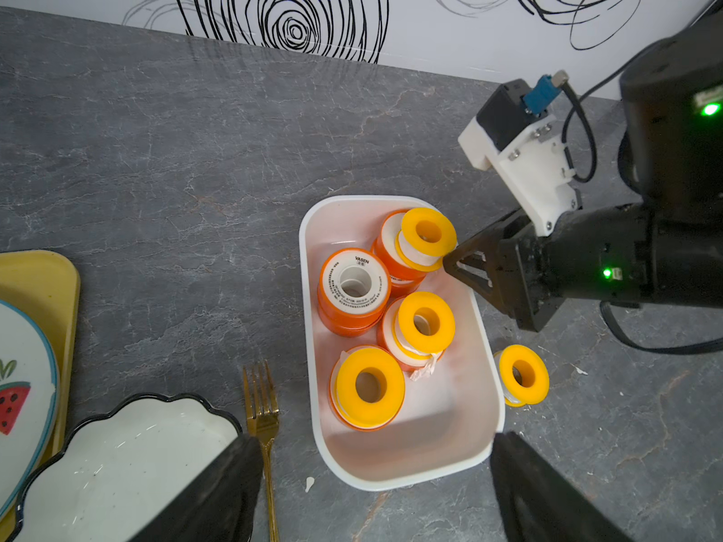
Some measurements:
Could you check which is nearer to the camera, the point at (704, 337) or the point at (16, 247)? point at (16, 247)
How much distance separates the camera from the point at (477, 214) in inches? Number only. 17.0
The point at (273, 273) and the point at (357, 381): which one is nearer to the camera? point at (357, 381)
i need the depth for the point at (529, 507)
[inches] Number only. 2.8
